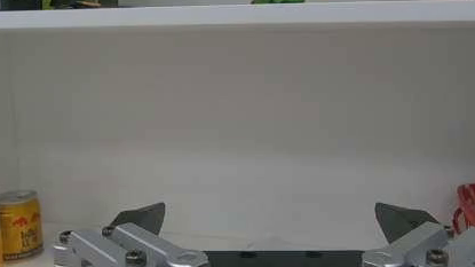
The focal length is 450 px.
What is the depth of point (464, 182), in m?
0.632
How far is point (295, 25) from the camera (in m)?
0.438
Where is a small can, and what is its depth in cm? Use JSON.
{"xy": [18, 205], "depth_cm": 63.1}
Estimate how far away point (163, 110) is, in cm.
71.6
